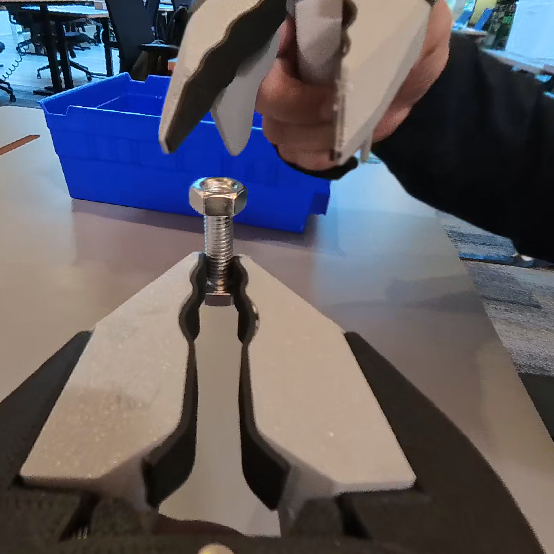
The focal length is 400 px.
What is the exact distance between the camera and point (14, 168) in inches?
18.92

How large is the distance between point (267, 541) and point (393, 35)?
13.9cm

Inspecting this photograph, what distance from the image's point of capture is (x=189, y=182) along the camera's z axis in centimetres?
39.8

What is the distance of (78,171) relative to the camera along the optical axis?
0.403m

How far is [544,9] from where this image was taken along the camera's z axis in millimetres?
3102

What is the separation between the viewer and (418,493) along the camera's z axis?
0.065 m

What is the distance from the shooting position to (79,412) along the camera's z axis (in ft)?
0.226

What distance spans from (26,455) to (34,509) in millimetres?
10

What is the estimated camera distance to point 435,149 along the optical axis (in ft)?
0.927

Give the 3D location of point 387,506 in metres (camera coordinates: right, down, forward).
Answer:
(0.016, 0.035, 0.062)

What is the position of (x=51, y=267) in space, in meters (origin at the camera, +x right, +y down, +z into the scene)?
(-0.196, -0.008, 0.316)

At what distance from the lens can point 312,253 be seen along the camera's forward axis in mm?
395

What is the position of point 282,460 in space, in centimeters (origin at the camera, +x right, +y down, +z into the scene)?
(0.0, 3.2, 6.7)

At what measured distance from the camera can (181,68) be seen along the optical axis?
0.138m
